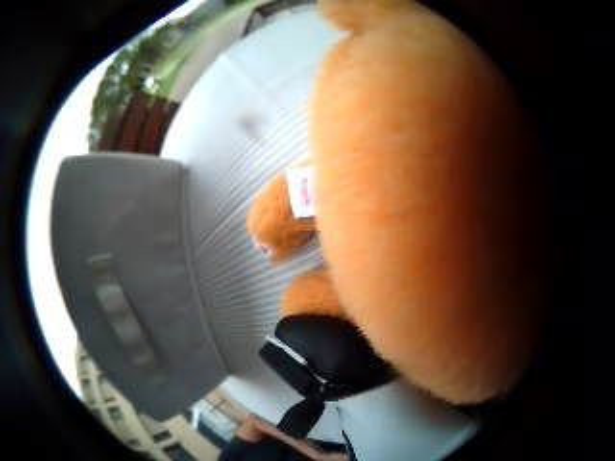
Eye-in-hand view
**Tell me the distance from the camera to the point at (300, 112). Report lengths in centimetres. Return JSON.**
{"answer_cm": 9.0}

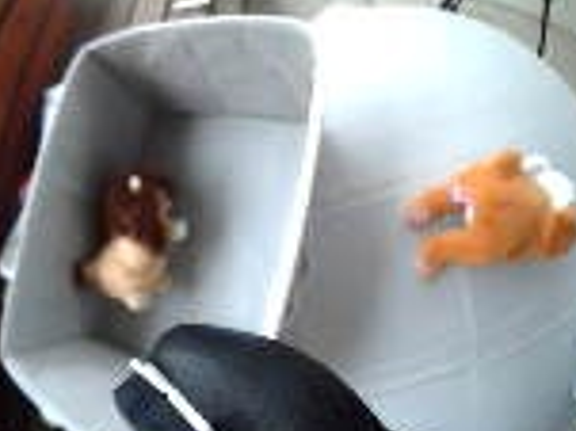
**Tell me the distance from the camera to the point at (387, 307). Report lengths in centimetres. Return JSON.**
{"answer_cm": 32.3}

